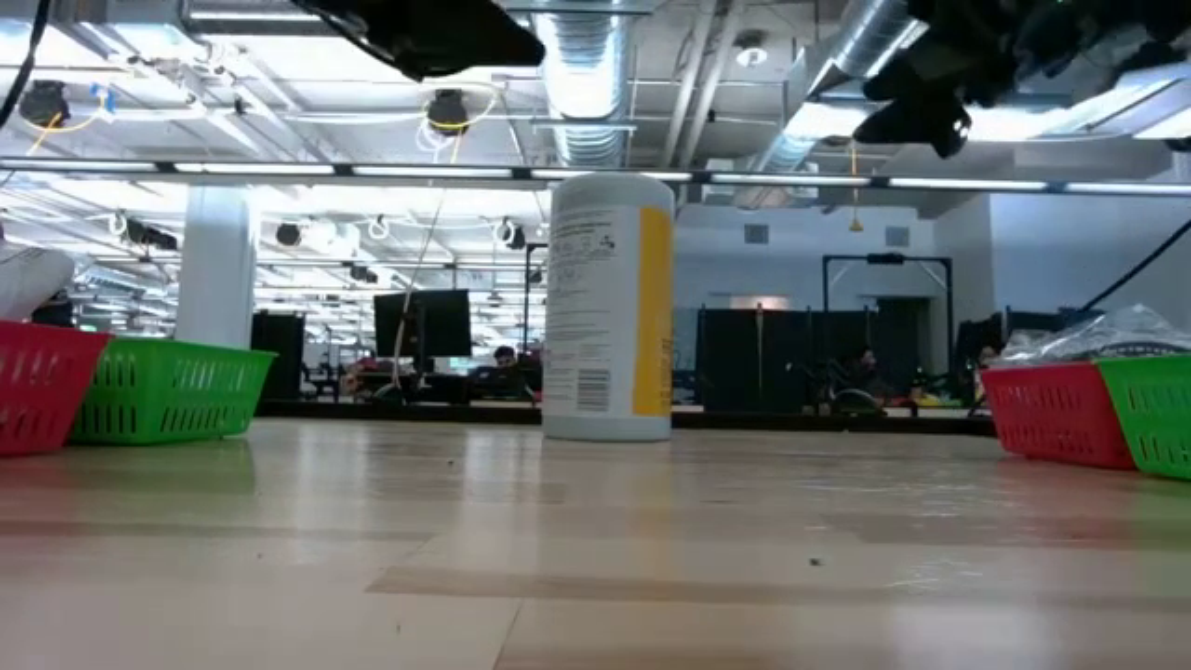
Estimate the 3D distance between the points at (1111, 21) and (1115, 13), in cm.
0.4
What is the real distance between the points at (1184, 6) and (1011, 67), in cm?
10.8
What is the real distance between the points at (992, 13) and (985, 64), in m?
0.028
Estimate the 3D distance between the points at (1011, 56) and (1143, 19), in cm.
10.0
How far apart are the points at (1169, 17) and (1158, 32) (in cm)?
1.3
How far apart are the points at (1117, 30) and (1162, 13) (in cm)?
3.0
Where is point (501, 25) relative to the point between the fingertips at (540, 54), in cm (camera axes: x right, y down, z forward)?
-2.1, -0.9, -1.8
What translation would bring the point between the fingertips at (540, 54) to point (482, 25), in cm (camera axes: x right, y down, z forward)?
-3.1, -0.7, -2.2
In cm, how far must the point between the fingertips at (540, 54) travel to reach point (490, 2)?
4.0
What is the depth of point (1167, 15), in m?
0.405
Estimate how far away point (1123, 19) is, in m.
0.401
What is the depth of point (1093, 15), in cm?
39.6
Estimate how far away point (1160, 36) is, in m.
0.416
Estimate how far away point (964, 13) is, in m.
0.379
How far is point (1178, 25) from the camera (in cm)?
40.1
